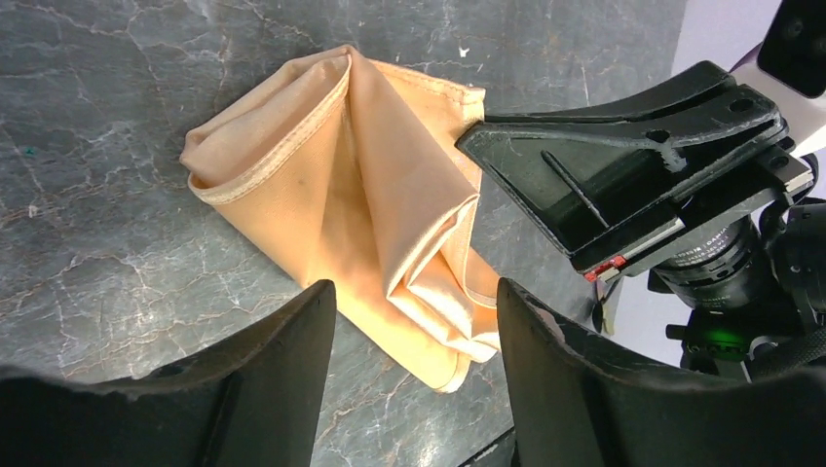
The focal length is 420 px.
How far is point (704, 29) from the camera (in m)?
0.721
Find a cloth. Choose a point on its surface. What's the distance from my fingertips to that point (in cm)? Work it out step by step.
Where the fingertips would meet: pixel (414, 287), depth ≈ 14.9 cm
Cloth: pixel (325, 162), depth ≈ 17.3 cm
Ahead = object depth - fingertip depth = 17.3 - 14.9 = 2.4 cm
Right of the fingertips ≈ -3.7 cm
Down from the fingertips ≈ -4.8 cm
Distance = √(ahead² + right² + down²) = √(2.4² + (-3.7)² + (-4.8)²) = 6.5 cm
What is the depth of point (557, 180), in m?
0.191
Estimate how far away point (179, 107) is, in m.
0.157
